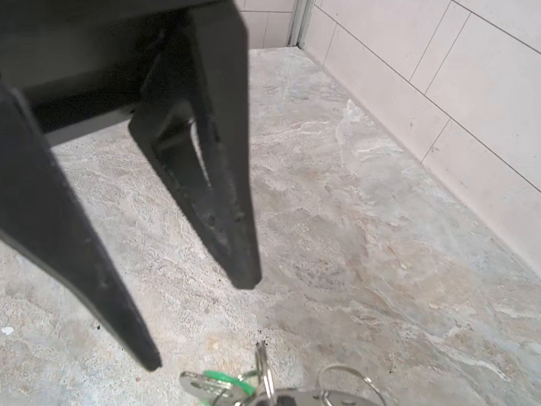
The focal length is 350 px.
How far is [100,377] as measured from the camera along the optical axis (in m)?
0.280

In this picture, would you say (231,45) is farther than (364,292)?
No

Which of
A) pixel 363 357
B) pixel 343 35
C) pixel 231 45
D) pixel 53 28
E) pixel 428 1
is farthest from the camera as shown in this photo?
pixel 343 35

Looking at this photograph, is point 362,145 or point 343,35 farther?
point 343,35

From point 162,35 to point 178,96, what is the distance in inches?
0.60

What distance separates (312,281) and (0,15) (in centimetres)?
35.3

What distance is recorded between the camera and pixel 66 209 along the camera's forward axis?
0.247 feet

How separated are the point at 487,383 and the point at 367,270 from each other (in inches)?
6.19

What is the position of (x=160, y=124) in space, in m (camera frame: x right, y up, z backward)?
(-0.037, 0.024, -0.118)

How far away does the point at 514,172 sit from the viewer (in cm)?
49.8

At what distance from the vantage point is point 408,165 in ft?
1.878

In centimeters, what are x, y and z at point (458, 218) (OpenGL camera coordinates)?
(27.5, -2.3, -51.3)

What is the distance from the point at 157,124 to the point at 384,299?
13.51 inches

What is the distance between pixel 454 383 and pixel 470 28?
0.447m

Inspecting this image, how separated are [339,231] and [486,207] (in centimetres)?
25.8

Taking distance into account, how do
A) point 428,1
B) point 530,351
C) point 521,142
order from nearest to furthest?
1. point 530,351
2. point 521,142
3. point 428,1

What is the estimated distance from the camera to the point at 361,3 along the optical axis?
66.3 centimetres

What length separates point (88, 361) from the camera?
11.27 inches

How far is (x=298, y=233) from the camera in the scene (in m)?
0.427

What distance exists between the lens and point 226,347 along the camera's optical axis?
0.317 meters

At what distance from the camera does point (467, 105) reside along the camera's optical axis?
1.757ft

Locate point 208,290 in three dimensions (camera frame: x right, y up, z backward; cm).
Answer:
(-6.4, -8.4, -35.2)

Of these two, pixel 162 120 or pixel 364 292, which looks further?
pixel 364 292
